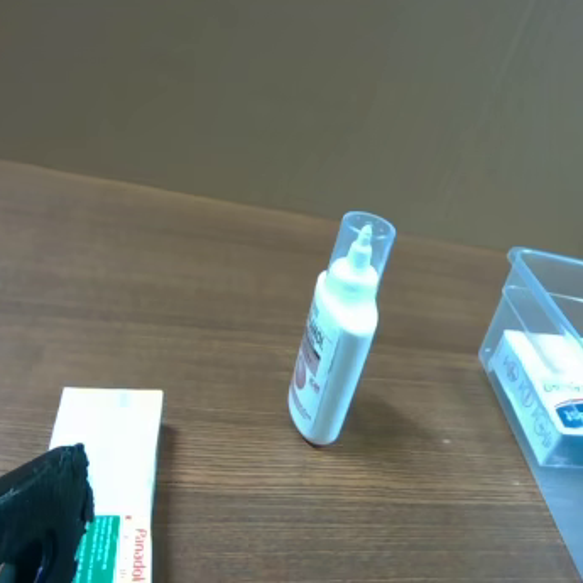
<question>Pushing the container seen at <577, 303> from its left side in the image, would it travel toward the middle or the edge of the photo?</question>
<answer>the edge</answer>
<question>If the image were rotated by two quarter turns, would the container seen at <577, 303> sit on the right or left?</question>
<answer>left</answer>
